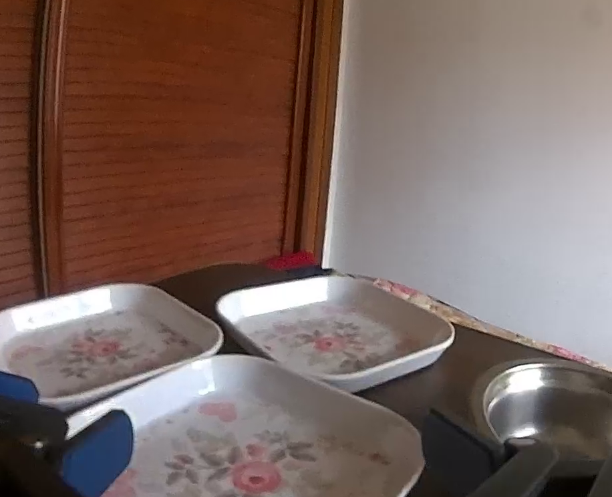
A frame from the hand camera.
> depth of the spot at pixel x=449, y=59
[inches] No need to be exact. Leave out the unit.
74
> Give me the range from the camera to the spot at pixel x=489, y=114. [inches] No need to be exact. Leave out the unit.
72
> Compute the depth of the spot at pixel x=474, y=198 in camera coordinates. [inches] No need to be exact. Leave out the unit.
76
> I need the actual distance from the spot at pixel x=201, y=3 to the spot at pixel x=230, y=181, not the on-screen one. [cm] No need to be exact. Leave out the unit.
40
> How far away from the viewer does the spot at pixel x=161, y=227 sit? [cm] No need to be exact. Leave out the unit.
96
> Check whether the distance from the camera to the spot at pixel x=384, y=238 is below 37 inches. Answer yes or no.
No.
